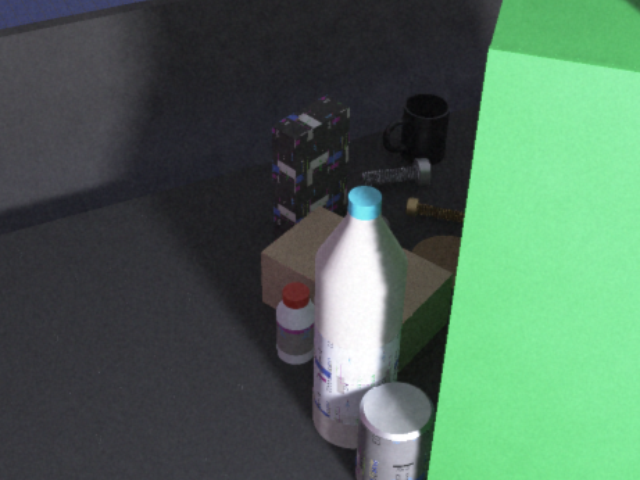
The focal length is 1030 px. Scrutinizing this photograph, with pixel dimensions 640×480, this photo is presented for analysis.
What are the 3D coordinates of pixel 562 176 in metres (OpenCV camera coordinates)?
(0.172, -0.045, 0.723)

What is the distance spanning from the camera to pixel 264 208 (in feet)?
4.579

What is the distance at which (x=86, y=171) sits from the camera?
149.0cm

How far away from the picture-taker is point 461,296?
82.2 cm

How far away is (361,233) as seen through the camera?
36.56 inches

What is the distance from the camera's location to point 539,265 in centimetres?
78.1

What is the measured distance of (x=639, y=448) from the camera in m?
0.884

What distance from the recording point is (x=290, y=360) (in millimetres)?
1181

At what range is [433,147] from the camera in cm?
145.4

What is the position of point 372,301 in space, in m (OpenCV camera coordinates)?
(0.049, 0.057, 0.950)

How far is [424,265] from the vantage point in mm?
1193

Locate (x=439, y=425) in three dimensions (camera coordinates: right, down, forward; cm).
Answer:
(10.9, 17.0, 93.2)
